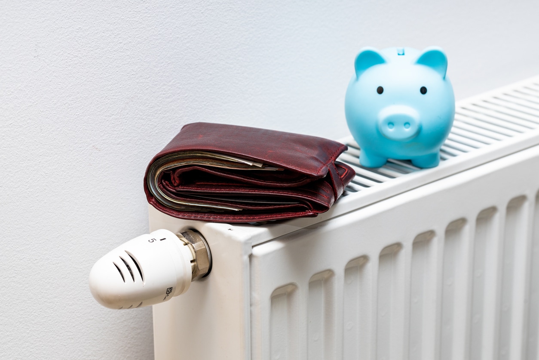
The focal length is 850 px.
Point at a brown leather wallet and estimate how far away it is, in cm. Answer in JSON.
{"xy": [246, 174], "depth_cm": 47.2}
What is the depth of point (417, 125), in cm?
50.1
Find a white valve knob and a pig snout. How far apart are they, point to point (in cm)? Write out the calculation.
White valve knob: at (149, 268), depth ~ 46.1 cm
Pig snout: at (399, 122), depth ~ 50.3 cm
Offset in the image plane ~ 16.4 cm
Depth offset = 50.3 - 46.1 = 4.2 cm
Straight-line distance = sqrt(offset in the image plane**2 + depth offset**2) = sqrt(16.4**2 + 4.2**2) = 16.9 cm
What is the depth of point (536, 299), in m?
0.631
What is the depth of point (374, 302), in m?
0.529
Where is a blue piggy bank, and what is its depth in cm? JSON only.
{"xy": [400, 105], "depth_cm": 50.4}
